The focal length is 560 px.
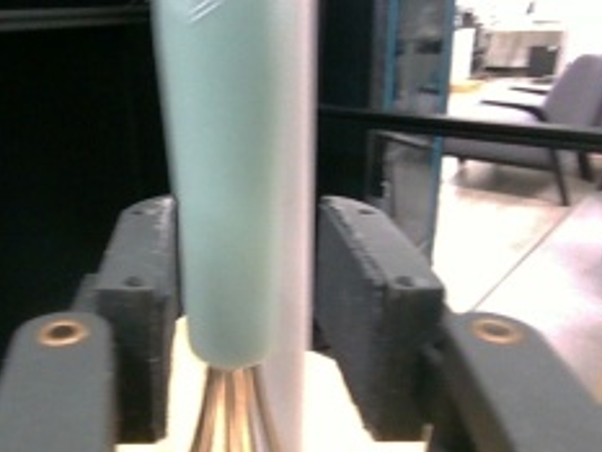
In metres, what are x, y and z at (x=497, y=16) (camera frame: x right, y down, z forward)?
(1.476, -1.603, 4.560)

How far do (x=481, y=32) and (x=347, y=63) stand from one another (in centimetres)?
371.7

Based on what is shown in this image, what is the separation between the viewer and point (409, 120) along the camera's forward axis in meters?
1.197

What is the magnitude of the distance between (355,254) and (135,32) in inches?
51.92

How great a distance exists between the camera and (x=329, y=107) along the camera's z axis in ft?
4.396

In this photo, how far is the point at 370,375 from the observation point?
0.268 feet

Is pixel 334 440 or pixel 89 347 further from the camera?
pixel 334 440

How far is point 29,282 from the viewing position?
1192 mm

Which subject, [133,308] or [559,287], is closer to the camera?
[133,308]

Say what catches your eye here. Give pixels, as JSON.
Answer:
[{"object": "whisk", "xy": [231, 135]}]

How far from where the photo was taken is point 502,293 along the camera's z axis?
218.0 centimetres

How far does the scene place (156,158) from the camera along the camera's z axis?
1398 millimetres

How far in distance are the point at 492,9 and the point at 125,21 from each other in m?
4.003

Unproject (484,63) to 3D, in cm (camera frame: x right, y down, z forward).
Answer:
(147.0, -133.1, 485.6)

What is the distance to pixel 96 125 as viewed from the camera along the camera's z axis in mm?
1241

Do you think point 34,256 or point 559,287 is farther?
point 559,287

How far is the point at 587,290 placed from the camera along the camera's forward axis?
7.212 ft

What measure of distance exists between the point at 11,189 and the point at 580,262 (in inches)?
84.87
